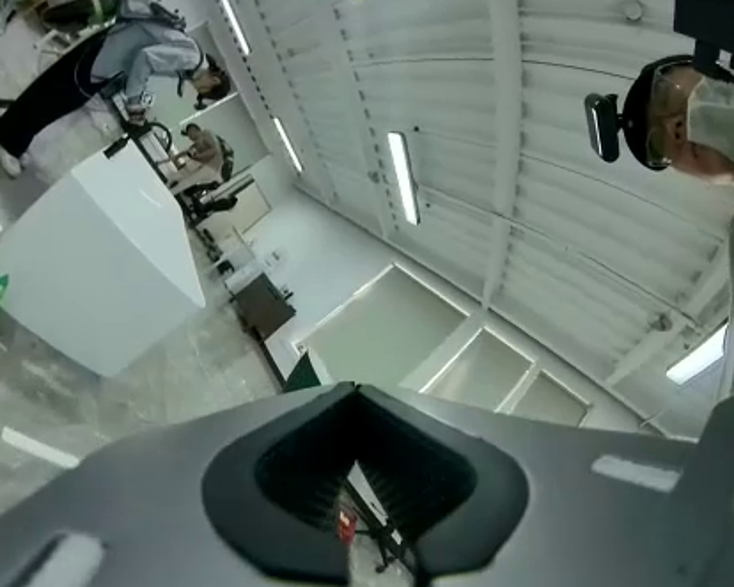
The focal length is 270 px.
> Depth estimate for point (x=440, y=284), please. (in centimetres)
roughly 373 centimetres
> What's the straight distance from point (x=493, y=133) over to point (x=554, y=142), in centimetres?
roughly 49 centimetres
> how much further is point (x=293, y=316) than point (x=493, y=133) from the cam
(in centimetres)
roughly 209 centimetres
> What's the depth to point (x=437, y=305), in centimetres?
roughly 366 centimetres
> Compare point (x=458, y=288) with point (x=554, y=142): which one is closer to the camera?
point (x=554, y=142)
